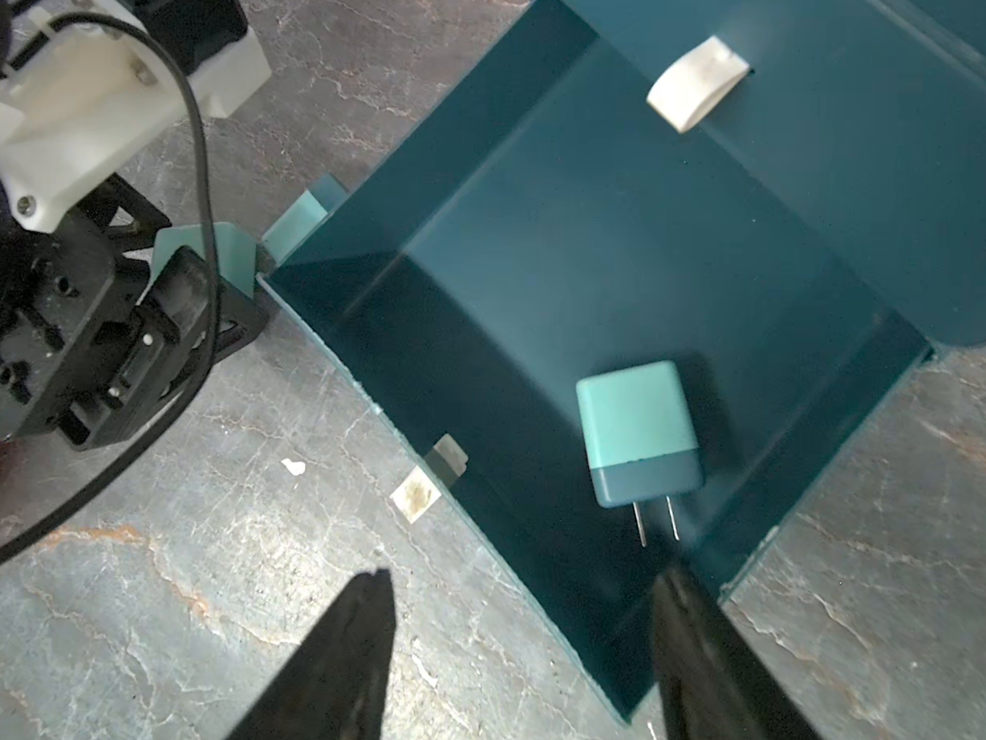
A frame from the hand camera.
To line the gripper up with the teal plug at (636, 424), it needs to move 4 centimetres right.
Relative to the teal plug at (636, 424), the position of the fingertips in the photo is lower.
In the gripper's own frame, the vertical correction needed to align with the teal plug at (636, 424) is 5 centimetres down.
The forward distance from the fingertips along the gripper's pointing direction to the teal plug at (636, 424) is 10 centimetres.
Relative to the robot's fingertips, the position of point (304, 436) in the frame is higher.
